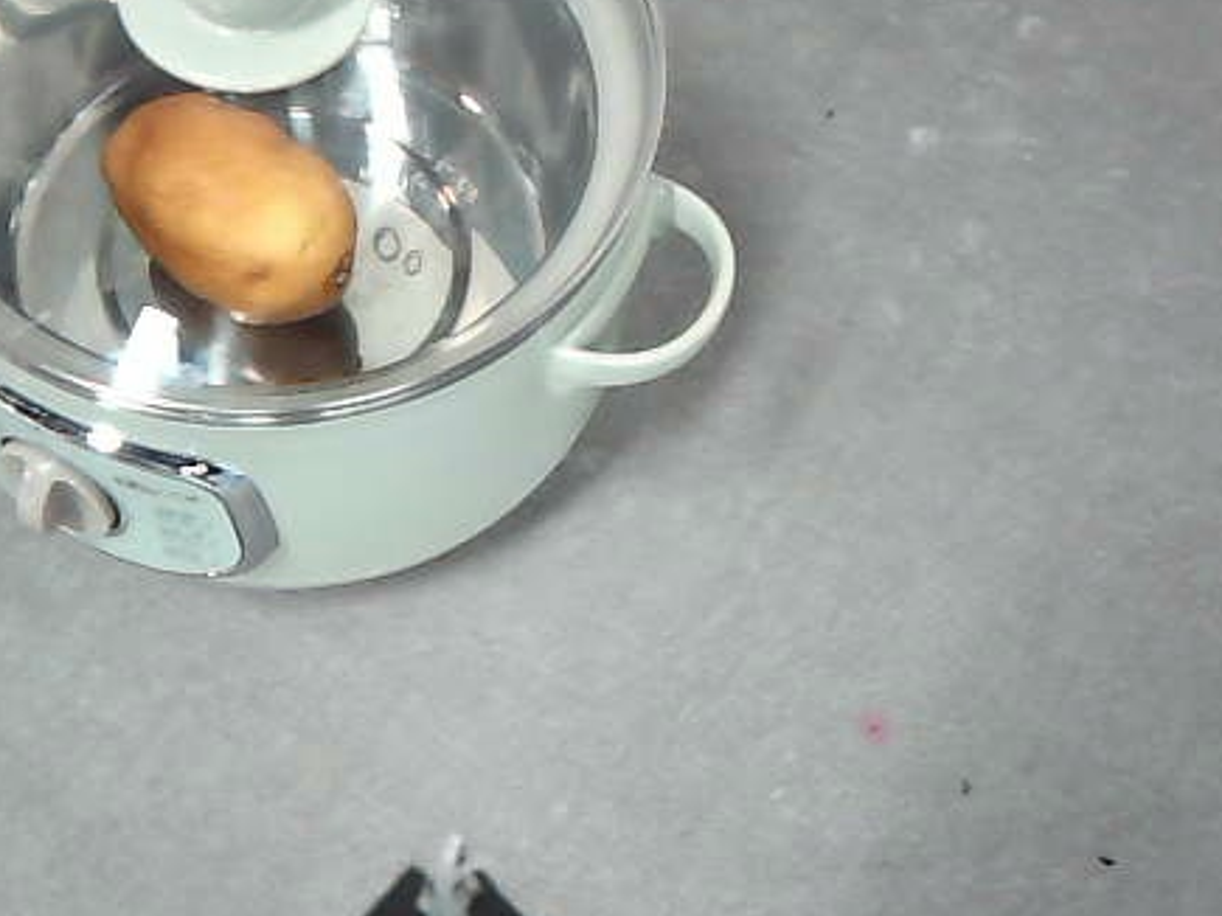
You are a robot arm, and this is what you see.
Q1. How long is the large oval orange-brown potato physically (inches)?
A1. 3.5

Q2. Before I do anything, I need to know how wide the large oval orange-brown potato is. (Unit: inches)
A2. 2.3

